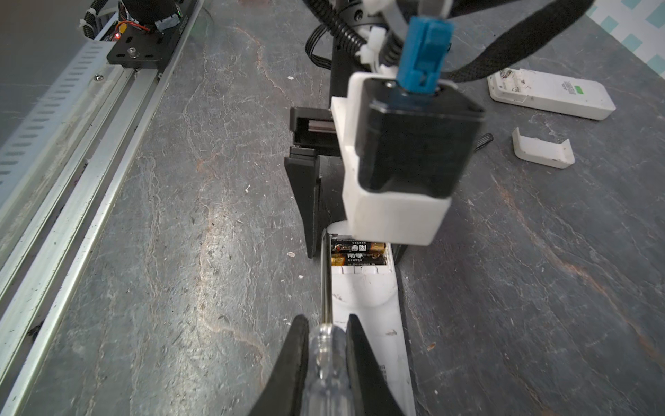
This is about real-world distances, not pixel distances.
(1) I want to know how far pixel 112,39 is from pixel 91,18.
Solution: The distance of pixel 112,39 from pixel 91,18 is about 5.9 cm.
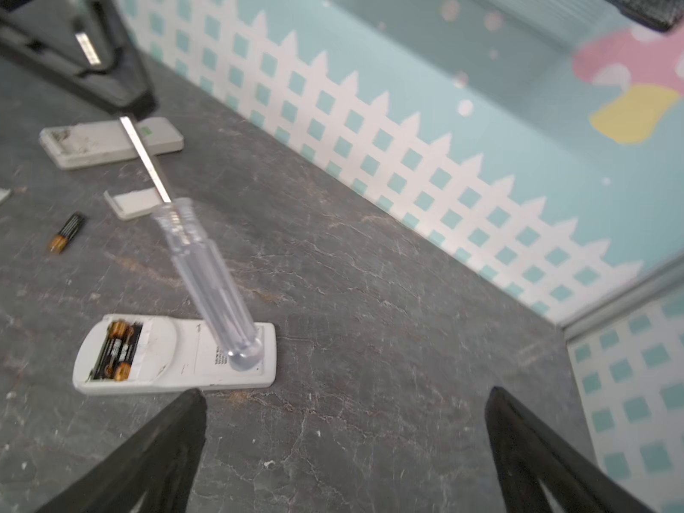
(2) I want to know how far pixel 115,458 is from pixel 454,329.
Solution: The distance of pixel 115,458 from pixel 454,329 is about 41.3 cm.
